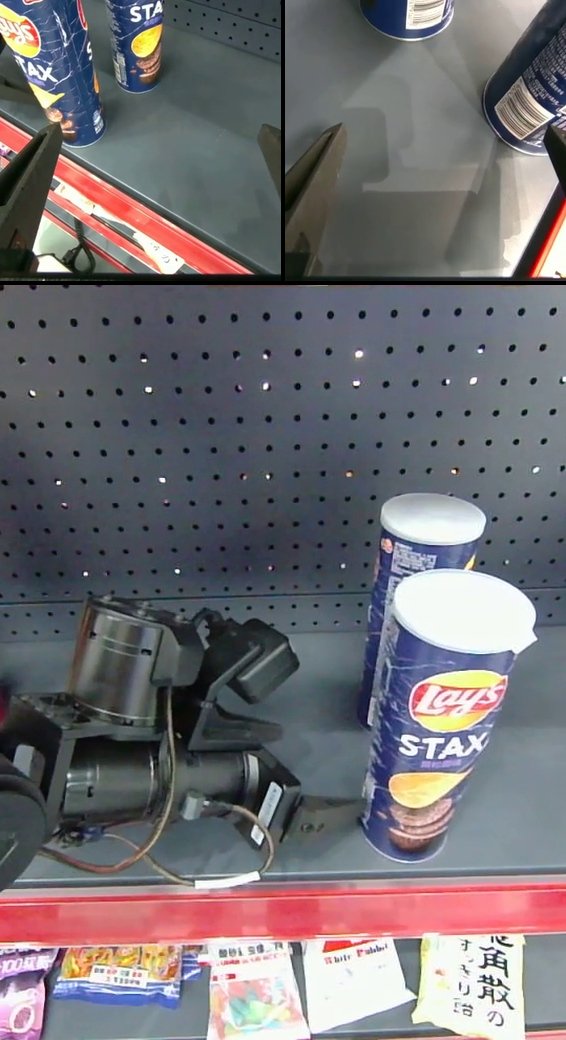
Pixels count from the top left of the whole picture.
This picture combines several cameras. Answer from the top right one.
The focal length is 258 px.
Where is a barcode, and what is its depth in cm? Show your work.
Position in the image: (520, 115)
Endpoints: (506, 93), (536, 129)
Apparent span = √((536 − 506)² + (129 − 93)²) = 47 px
Actual span ≈ 2.3 cm
Distance = focal length × actual span / apparent span = 258 × 2.3 / 47 = 12.6 cm
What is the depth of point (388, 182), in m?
0.141
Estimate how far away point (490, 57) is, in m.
0.176
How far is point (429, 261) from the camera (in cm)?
13.0
